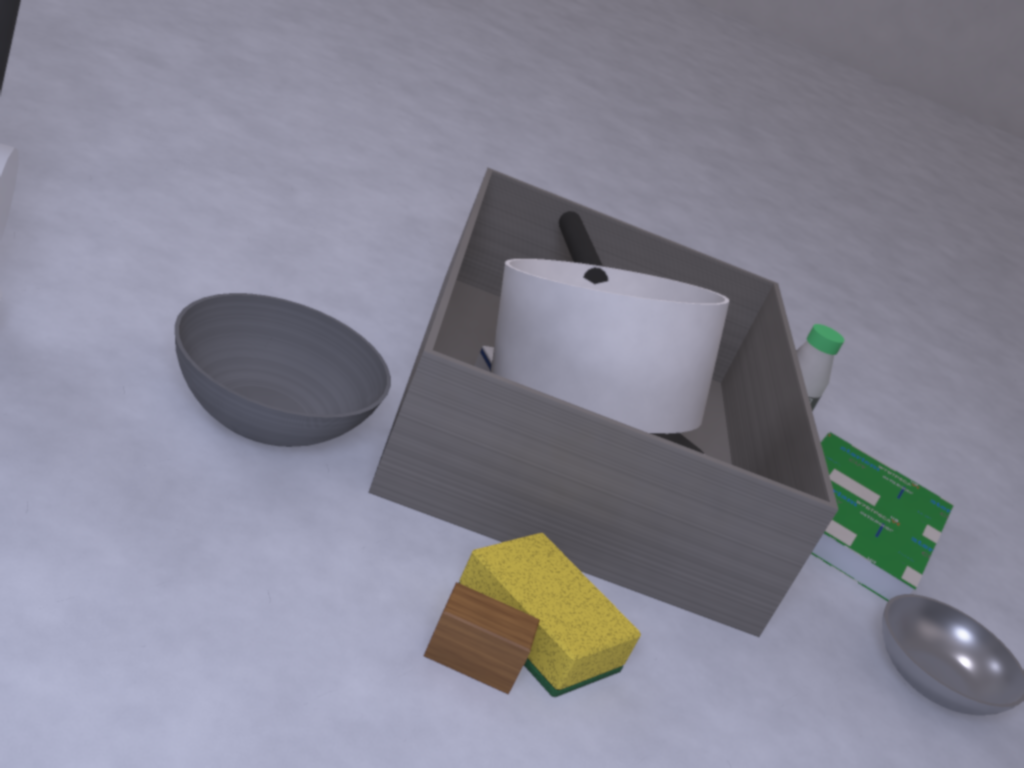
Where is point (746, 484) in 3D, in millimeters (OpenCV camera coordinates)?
(158, 68, 842)

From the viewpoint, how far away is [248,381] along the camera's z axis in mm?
926

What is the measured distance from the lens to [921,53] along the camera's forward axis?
3269 millimetres

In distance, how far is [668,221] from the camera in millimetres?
1630

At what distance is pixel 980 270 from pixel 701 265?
1.002 metres

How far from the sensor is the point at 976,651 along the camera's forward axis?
0.959 m

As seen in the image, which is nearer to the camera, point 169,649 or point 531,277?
point 169,649

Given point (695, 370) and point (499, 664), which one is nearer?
point (499, 664)

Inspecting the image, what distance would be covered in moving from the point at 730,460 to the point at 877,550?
0.500ft

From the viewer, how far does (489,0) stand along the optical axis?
7.732ft

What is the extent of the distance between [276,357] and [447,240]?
399 millimetres

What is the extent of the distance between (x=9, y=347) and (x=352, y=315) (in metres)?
0.309

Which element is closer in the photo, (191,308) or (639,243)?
(191,308)

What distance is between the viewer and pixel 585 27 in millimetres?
2472

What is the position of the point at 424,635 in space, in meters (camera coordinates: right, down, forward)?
(-0.054, 0.155, 0.767)

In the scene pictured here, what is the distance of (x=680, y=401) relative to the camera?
891 millimetres

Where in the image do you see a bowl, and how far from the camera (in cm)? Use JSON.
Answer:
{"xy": [951, 656], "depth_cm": 96.1}

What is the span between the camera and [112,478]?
784mm
